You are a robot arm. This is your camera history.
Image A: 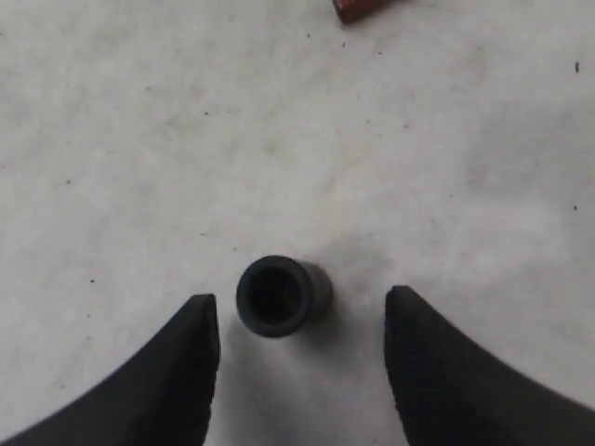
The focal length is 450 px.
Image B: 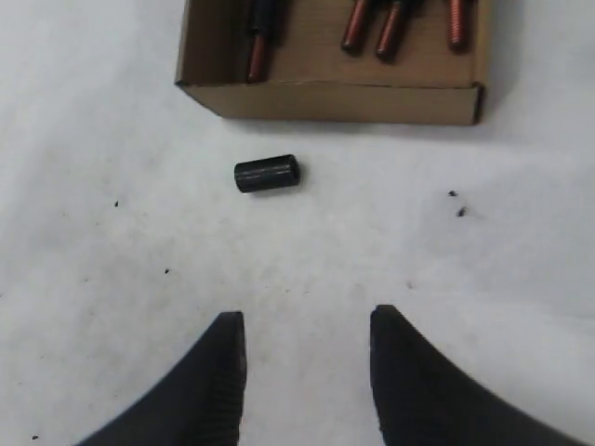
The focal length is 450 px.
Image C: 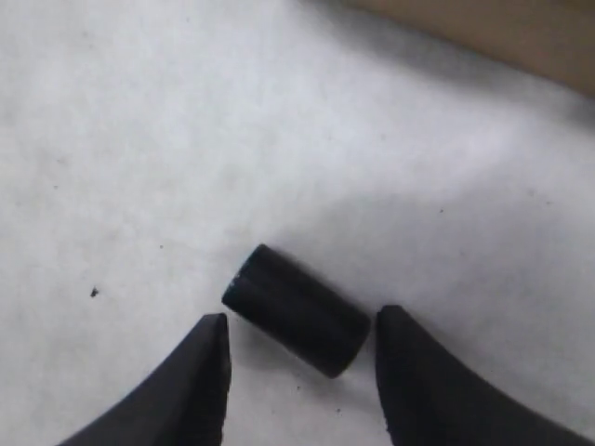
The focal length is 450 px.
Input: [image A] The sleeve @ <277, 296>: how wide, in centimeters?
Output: Looks like 1.9 cm.
